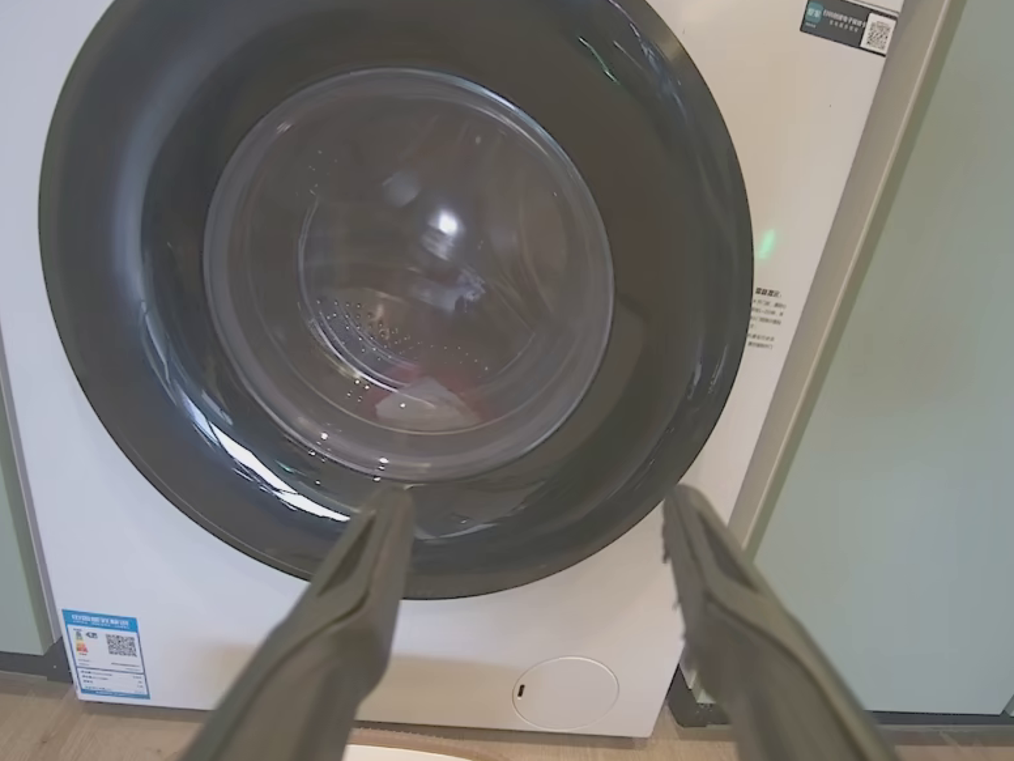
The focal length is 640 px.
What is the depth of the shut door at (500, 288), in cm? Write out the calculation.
True size ≈ 48.9 cm
Endpoints: (47, 288), (752, 288)
Size in pixels = 752 − 47 = 705 px
Depth = focal length × true size ÷ size in pixels = 640 × 48.9 ÷ 705 = 44.4 cm
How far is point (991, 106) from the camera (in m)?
0.457
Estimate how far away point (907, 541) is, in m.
0.631
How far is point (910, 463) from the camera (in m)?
0.588
